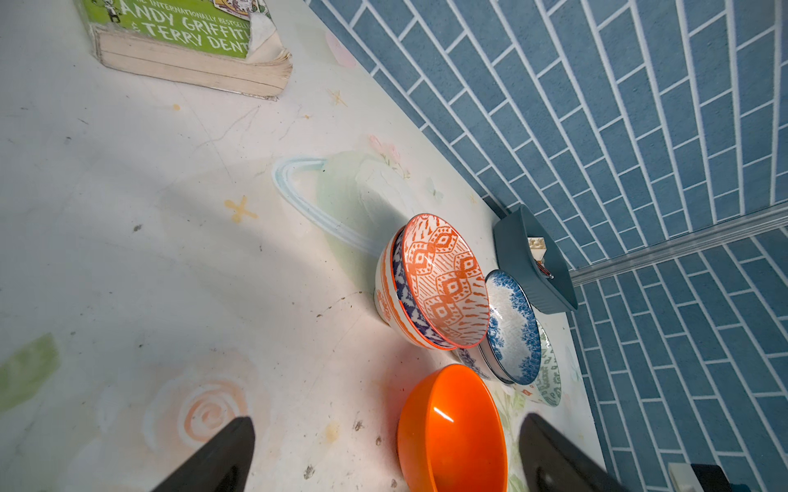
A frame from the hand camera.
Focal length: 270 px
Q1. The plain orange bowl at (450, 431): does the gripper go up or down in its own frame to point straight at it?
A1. Down.

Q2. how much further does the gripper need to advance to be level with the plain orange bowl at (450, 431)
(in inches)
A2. 4.2 inches.

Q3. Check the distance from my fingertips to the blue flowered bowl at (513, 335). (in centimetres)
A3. 29.3 centimetres.

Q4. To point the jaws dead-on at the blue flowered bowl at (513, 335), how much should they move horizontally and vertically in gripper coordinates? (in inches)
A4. Right: 6.2 inches, down: 5.5 inches.

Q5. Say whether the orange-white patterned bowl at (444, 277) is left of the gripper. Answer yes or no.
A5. No.

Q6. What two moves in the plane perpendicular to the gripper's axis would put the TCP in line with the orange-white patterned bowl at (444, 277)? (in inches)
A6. Right: 2.5 inches, down: 2.4 inches.

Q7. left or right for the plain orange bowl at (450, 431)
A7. Right.

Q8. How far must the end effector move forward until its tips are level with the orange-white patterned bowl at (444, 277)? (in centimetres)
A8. 19.6 centimetres.

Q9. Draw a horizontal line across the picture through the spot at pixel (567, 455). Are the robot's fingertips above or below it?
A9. Above.

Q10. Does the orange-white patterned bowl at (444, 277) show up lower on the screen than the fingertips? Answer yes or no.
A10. No.

